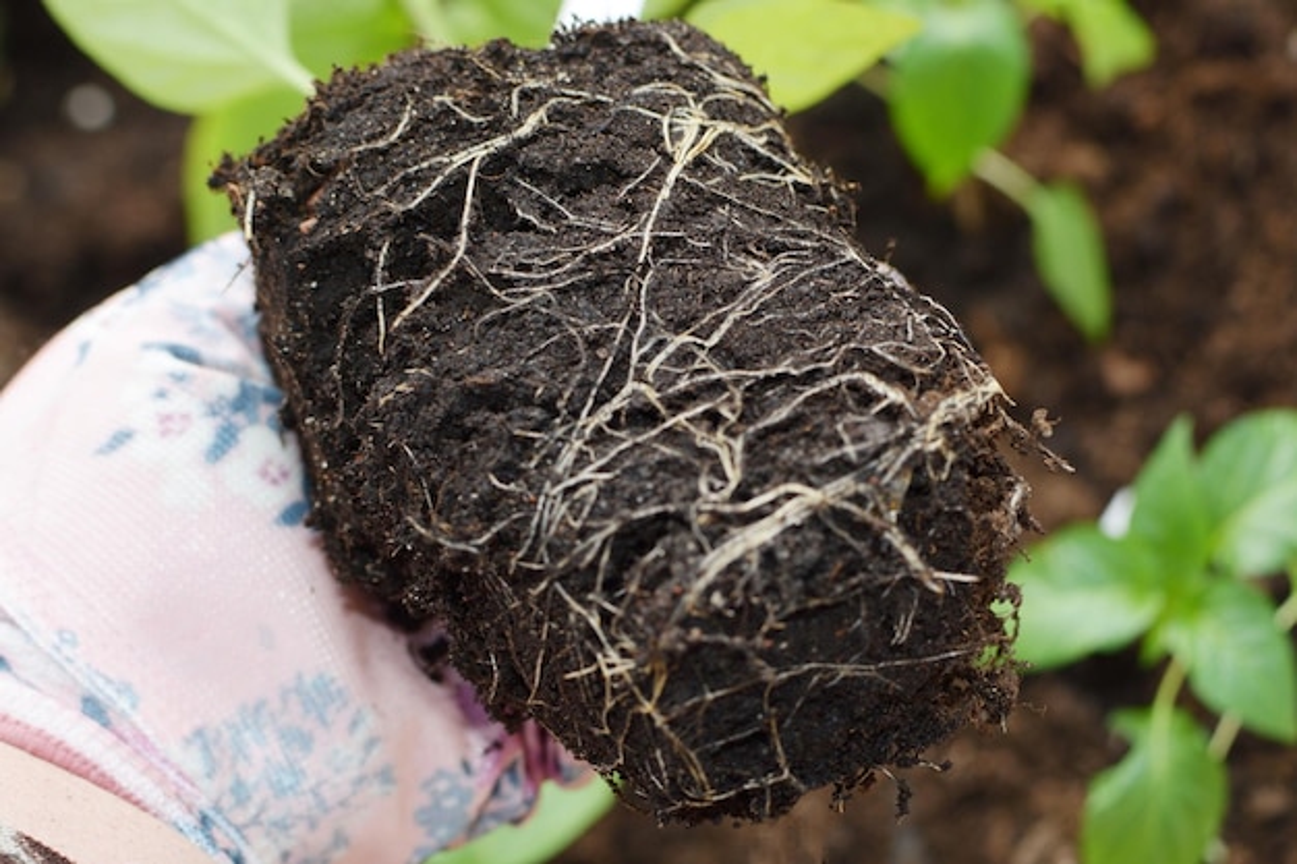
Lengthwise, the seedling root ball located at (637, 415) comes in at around 12.0 cm.
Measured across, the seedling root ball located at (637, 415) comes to 8.0 cm.
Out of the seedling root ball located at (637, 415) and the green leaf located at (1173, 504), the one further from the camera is the green leaf.
